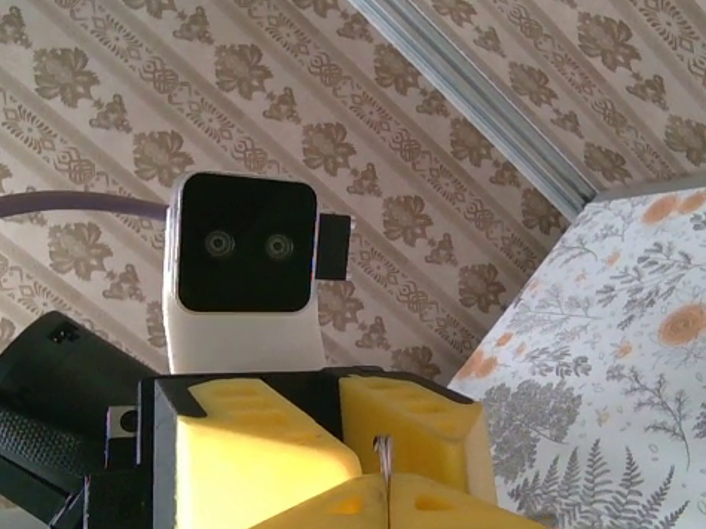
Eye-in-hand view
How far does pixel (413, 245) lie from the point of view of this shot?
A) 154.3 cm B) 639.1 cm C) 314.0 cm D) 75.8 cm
D) 75.8 cm

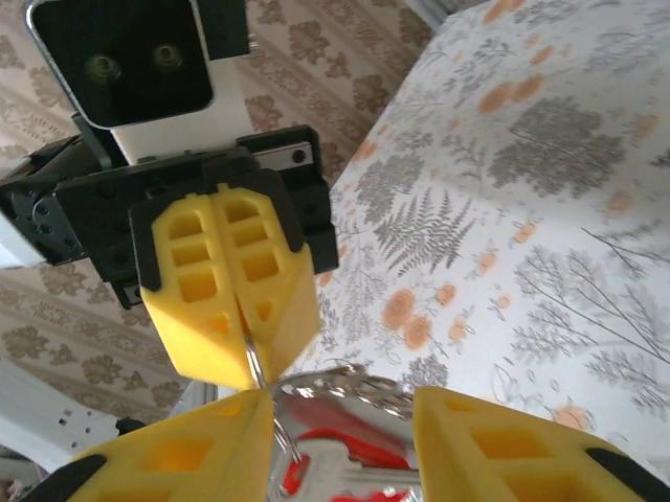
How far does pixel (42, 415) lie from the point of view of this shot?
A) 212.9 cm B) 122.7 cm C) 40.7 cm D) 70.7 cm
C) 40.7 cm

